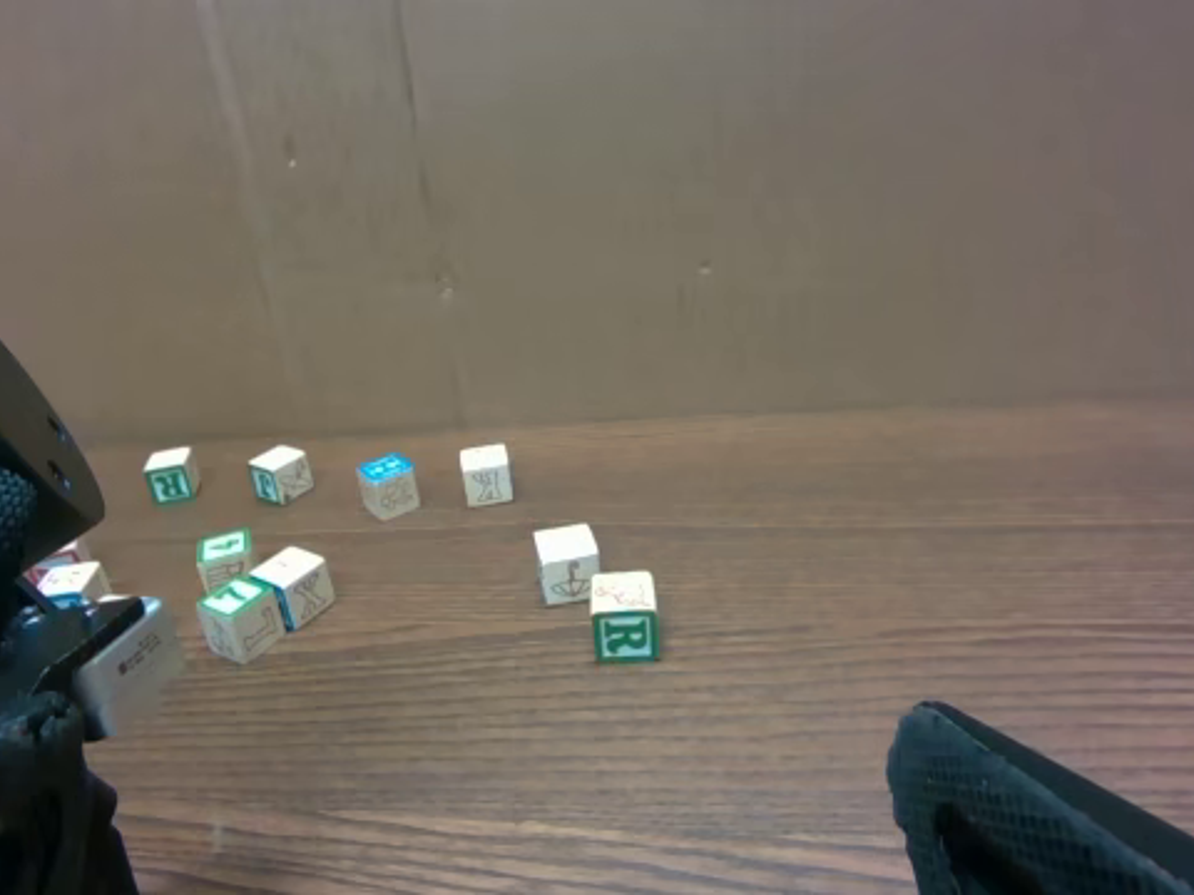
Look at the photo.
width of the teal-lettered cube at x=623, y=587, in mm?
The teal-lettered cube at x=623, y=587: about 29 millimetres.
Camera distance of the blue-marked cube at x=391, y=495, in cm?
Approximately 53.4 centimetres.
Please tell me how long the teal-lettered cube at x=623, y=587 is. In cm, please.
Around 4.2 centimetres, longest side.
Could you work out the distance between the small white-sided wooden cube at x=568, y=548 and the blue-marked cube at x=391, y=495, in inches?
Around 6.3 inches.
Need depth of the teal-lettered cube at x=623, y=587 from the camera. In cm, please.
Its depth is about 38.1 centimetres.
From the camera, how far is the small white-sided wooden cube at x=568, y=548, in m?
It's about 0.419 metres away.
